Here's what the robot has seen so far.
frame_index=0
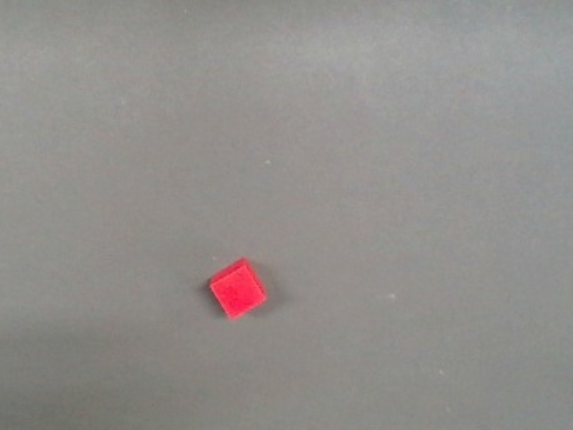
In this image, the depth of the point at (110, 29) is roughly 21.6 inches.
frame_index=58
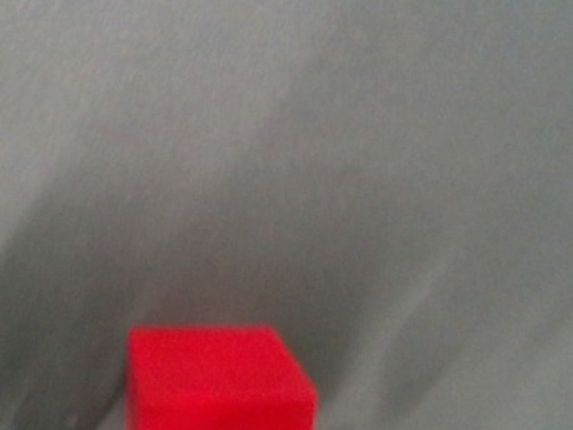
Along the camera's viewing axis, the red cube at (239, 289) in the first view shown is 21.6 inches out.
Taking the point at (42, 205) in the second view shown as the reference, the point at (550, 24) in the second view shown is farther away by 1.1 inches.
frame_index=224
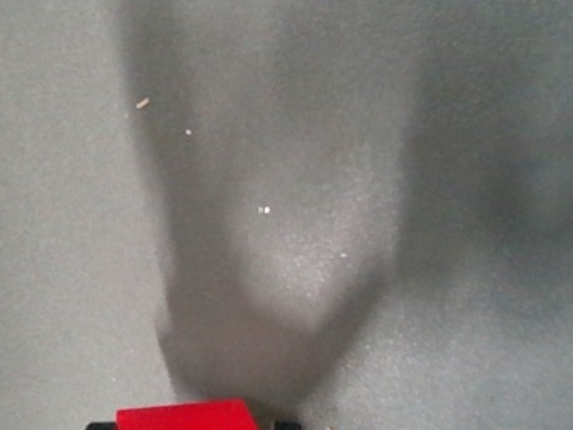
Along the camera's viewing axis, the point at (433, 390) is 6.3 inches out.
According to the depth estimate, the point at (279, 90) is 5.3 inches from the camera.
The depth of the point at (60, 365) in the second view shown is 5.7 inches.
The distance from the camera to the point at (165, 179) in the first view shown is 22.3 inches.
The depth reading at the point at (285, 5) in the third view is 5.0 inches.
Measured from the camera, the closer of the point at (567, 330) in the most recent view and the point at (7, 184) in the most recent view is the point at (567, 330) in the most recent view.
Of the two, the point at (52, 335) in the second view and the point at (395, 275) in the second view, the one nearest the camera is the point at (52, 335) in the second view.
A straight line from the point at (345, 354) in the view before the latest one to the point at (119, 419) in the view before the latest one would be 2.3 inches long.
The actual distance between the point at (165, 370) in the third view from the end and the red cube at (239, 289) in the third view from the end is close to 4.5 inches.
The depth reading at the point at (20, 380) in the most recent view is 8.0 inches.
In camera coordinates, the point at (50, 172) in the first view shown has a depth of 21.9 inches.
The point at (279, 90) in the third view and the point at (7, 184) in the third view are 3.2 inches apart.
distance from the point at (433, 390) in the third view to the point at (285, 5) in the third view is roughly 3.8 inches
